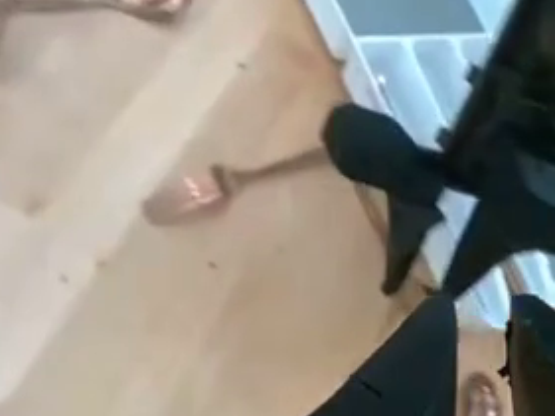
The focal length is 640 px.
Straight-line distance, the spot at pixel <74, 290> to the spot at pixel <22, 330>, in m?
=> 0.03 m
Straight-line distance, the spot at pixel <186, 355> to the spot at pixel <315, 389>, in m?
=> 0.09 m
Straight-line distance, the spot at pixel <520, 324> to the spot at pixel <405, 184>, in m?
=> 0.25 m
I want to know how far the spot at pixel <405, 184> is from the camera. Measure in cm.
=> 33 cm
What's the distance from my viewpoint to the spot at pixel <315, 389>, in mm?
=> 433 mm
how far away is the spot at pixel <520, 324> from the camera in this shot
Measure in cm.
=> 9 cm
